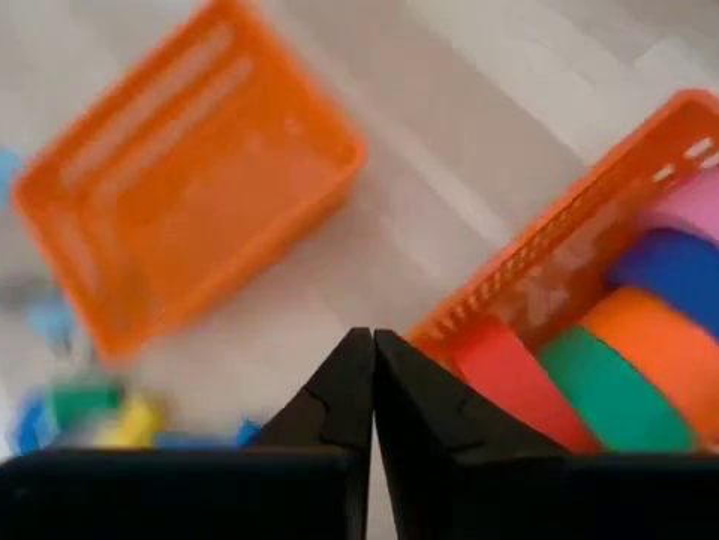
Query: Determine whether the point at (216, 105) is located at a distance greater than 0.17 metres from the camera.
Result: yes
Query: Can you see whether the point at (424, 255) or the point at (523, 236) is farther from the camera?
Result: point at (424, 255)
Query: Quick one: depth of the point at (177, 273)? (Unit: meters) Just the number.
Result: 0.268
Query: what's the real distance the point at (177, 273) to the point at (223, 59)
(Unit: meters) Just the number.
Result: 0.118
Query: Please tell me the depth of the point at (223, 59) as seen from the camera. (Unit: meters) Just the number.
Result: 0.250
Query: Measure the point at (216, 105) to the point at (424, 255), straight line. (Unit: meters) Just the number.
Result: 0.144
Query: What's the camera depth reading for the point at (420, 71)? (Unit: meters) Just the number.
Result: 0.259
